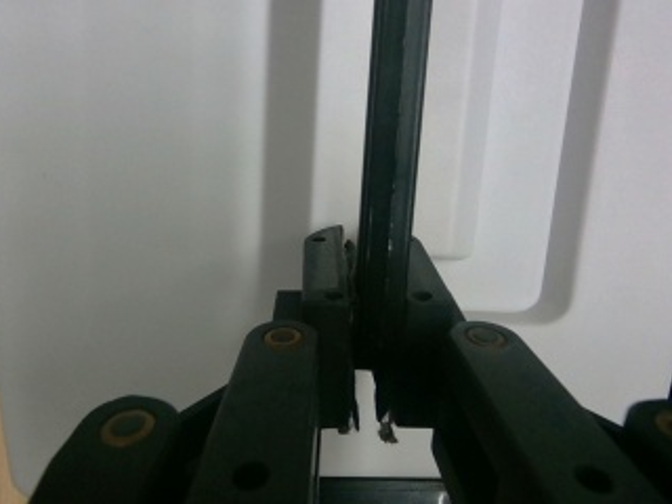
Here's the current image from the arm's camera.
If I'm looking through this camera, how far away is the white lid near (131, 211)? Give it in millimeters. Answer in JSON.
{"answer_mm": 156}

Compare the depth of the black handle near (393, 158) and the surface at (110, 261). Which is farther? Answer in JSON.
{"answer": "surface at (110, 261)"}

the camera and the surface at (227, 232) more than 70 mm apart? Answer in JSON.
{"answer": true}

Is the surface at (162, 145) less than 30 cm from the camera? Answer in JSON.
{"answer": true}

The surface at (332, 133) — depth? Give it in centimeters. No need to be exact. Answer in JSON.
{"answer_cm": 15}

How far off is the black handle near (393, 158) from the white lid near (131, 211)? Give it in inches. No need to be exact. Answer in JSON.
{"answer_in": 4}

